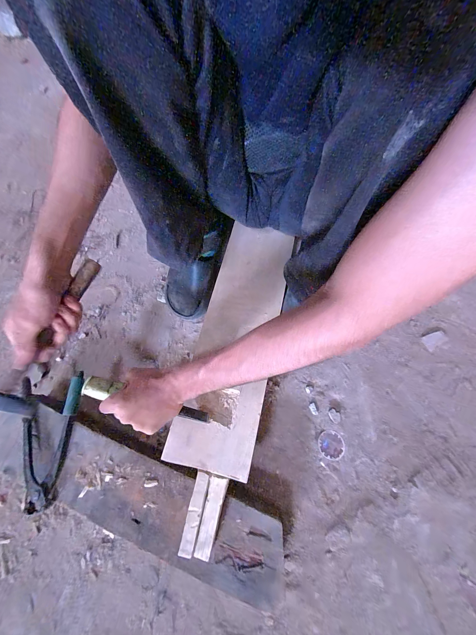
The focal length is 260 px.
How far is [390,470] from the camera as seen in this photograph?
510mm

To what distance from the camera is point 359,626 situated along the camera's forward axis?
0.415 meters

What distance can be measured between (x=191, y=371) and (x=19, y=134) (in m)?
1.088

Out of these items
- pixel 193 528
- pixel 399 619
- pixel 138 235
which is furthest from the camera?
pixel 138 235

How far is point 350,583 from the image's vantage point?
436 mm

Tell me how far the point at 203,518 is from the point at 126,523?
0.133 m

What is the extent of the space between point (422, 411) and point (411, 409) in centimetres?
2.1

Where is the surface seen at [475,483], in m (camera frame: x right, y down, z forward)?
(0.456, 0.318, 0.490)

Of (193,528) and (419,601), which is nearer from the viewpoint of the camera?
(193,528)

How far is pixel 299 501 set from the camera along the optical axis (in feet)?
1.606

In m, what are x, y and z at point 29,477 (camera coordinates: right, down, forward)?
(-0.330, 0.253, 0.405)

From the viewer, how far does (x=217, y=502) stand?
14.96 inches

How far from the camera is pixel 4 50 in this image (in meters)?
0.964

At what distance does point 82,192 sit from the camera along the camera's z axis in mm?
361

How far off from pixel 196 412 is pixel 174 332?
9.11 inches

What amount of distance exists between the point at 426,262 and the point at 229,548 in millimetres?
472

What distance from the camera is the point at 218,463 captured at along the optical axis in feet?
1.289

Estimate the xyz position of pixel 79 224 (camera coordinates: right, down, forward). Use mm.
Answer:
(-227, -132, 365)

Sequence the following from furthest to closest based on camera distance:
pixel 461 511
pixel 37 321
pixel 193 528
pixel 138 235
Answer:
pixel 138 235 → pixel 461 511 → pixel 193 528 → pixel 37 321

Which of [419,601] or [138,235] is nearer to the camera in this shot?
[419,601]

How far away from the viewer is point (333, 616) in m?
0.417

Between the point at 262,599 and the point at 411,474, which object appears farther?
the point at 411,474

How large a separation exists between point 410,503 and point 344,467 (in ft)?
0.424
